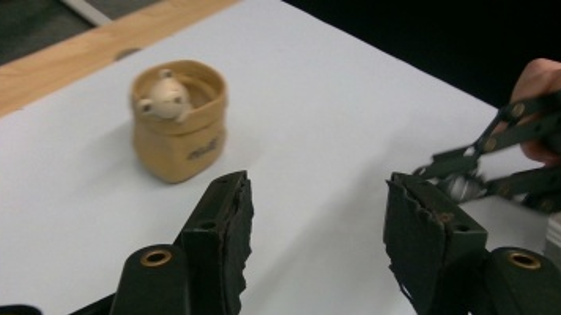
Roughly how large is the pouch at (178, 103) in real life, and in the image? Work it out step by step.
True size ≈ 10.3 cm
Endpoints: (176, 62), (184, 180)
Apparent size = √((184 - 176)² + (180 - 62)²) = 118 px
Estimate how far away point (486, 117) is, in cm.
46.3
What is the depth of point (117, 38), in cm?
45.1
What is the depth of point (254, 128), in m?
0.369
